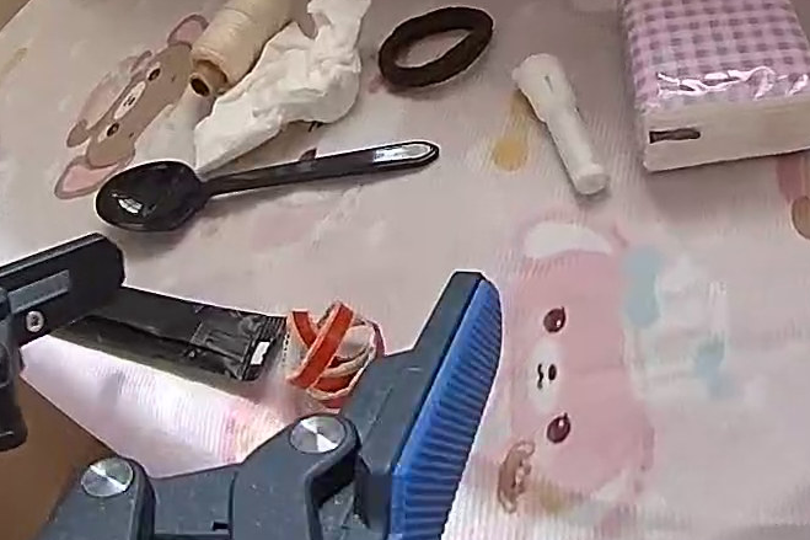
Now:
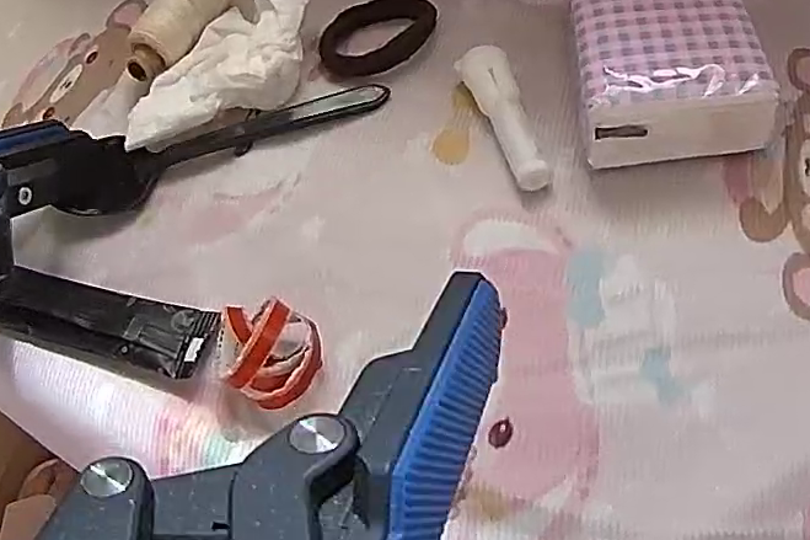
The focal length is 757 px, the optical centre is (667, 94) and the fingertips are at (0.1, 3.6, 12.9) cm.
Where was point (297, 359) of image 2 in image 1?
[361, 360]
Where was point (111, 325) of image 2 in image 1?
[179, 331]
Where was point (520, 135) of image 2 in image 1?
[576, 140]
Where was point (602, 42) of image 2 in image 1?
[655, 47]
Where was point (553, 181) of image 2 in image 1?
[610, 184]
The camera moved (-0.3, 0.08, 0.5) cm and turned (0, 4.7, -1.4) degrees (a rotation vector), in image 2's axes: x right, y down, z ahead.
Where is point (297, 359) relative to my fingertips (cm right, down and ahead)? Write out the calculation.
Match in image 1: (361, 360)
Lens distortion: too large to triangulate
Depth: about 15.0 cm
Right of the camera: about -8.4 cm
Down from the camera: about 6.0 cm
Offset = (right, down, depth) - fingertips = (-8.4, 6.0, 15.0) - (0.1, 3.6, 12.9) = (-8.5, 2.4, 2.1) cm
Would the fingertips close on that exact spot? no
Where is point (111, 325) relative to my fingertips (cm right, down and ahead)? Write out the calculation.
Match in image 1: (179, 331)
Lens distortion: too large to triangulate
Depth: about 15.1 cm
Right of the camera: about -14.5 cm
Down from the camera: about 6.0 cm
Offset = (right, down, depth) - fingertips = (-14.5, 6.0, 15.1) - (0.1, 3.6, 12.9) = (-14.6, 2.4, 2.2) cm
Would the fingertips close on that exact spot? no
